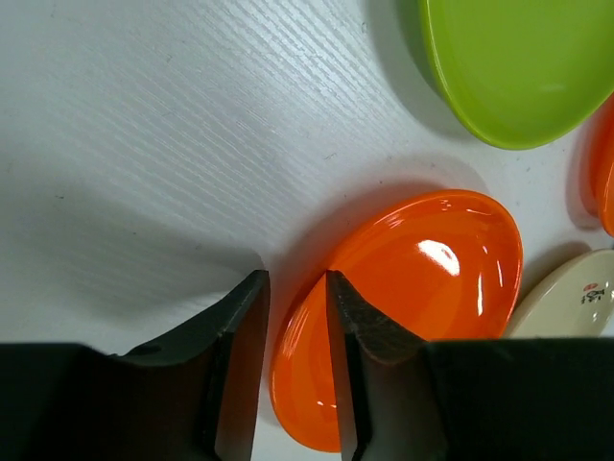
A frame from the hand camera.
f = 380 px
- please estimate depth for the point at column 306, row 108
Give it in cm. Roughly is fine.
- 13 centimetres
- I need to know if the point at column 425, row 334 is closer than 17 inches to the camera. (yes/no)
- yes
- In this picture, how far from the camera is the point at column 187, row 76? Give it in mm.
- 107 millimetres
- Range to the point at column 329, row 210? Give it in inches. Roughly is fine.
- 6 inches
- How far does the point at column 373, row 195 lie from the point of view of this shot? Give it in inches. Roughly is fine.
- 6 inches
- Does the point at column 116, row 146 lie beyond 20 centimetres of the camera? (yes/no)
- no
